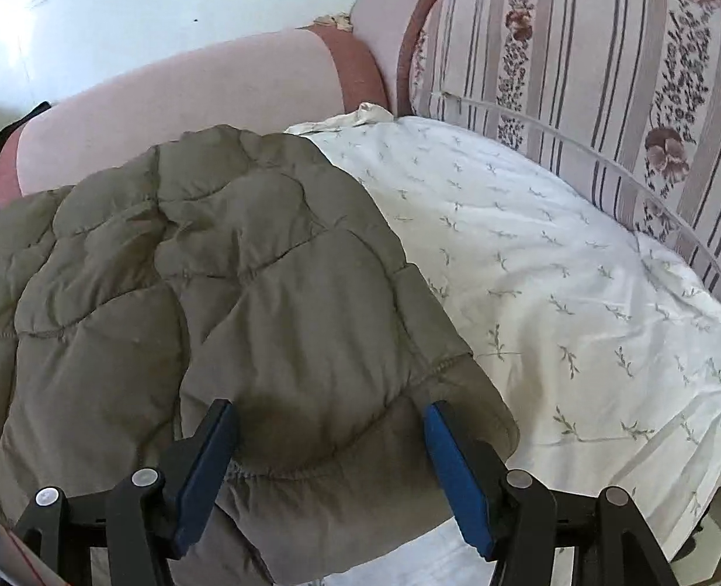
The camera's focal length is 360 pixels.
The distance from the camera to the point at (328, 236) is 18.6 cm.
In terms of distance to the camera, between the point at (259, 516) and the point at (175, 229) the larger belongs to the point at (175, 229).
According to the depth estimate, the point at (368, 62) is 61.8 cm from the camera.
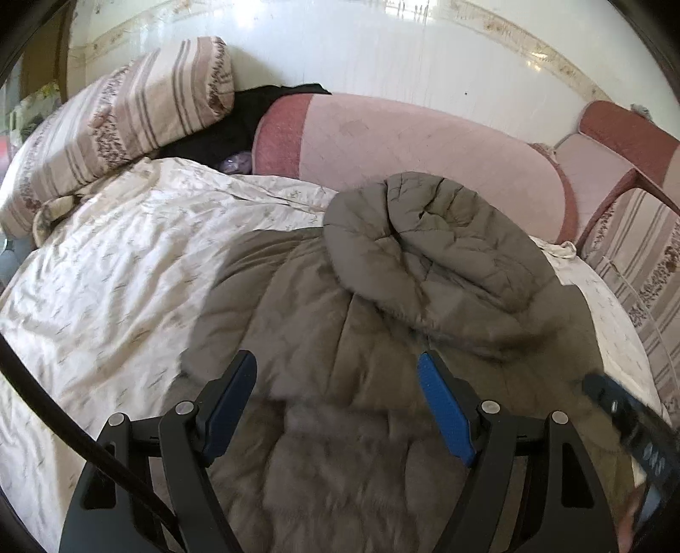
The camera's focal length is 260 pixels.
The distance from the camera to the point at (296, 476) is 14.0 cm.
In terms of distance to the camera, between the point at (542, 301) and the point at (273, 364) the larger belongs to the point at (542, 301).
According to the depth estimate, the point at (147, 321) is 23.2 cm from the camera.
